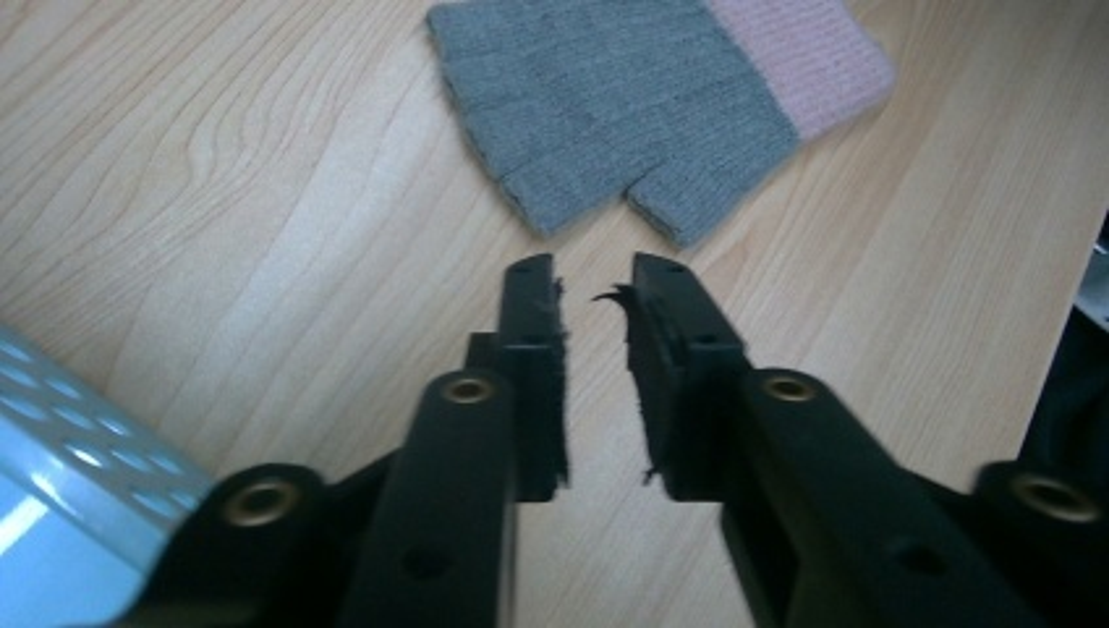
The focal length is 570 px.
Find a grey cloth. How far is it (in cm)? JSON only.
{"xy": [613, 98], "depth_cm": 19.7}
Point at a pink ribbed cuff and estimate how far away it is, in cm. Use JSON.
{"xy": [825, 69], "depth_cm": 20.8}
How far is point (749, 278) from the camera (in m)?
0.197
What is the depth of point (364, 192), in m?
0.181
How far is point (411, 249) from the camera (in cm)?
17.9
